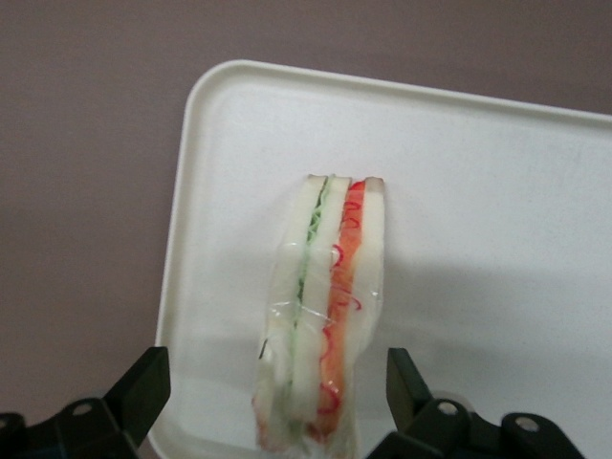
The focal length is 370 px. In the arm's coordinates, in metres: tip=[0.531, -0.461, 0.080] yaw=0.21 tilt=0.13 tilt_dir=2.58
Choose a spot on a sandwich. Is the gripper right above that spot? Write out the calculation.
Sandwich: at (325, 305)
Where the gripper would land: (281, 353)
Gap right in the picture ≈ 0.020 m
Gap up in the picture ≈ 0.021 m
Picture right, in the arm's axes = (cos(yaw), sin(yaw)) = (cos(0.21), sin(0.21)) = (0.978, 0.208)
Picture up, in the arm's axes = (-sin(yaw), cos(yaw)) = (-0.208, 0.978)
Move = gap right × picture right + gap up × picture up = 0.020 × (0.978, 0.208) + 0.021 × (-0.208, 0.978) = (0.015, 0.025) m
New position = tip + move = (0.531, -0.461) + (0.015, 0.025) = (0.546, -0.436) m
Distance to move = √(0.015² + 0.025²) = 0.029 m
Lined up (within 0.02 m)? 0.029 ≥ 0.02, so no
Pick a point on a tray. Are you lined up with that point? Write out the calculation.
Tray: at (478, 190)
Where the gripper would land: (281, 353)
Gap right in the picture ≈ 0.109 m
Gap up in the picture ≈ 0.073 m
Picture right, in the arm's axes = (cos(yaw), sin(yaw)) = (cos(0.21), sin(0.21)) = (0.978, 0.208)
Picture up, in the arm's axes = (-sin(yaw), cos(yaw)) = (-0.208, 0.978)
Move = gap right × picture right + gap up × picture up = 0.109 × (0.978, 0.208) + 0.073 × (-0.208, 0.978) = (0.091, 0.094) m
New position = tip + move = (0.531, -0.461) + (0.091, 0.094) = (0.622, -0.367) m
Distance to move = √(0.091² + 0.094²) = 0.131 m
Lined up (within 0.02 m)? 0.131 ≥ 0.02, so no
